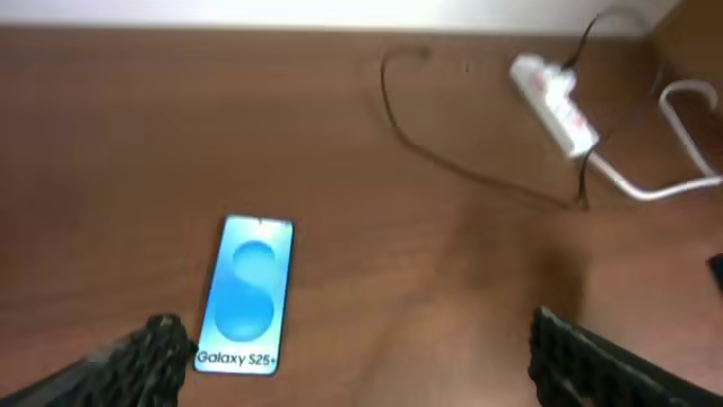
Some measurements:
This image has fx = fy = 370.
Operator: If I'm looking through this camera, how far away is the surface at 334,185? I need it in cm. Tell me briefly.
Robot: About 45.5 cm.
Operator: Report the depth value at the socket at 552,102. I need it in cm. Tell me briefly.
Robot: About 60.9 cm.
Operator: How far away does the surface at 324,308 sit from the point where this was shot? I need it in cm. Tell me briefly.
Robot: 37.8 cm from the camera.
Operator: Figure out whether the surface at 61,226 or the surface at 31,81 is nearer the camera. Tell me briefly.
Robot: Should be the surface at 61,226.
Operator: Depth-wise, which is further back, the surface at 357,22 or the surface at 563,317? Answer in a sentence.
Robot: The surface at 357,22 is farther.
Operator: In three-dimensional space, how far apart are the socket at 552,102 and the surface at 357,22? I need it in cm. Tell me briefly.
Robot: approx 35.5 cm
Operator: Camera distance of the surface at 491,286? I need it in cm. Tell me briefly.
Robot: Approximately 43.7 cm.
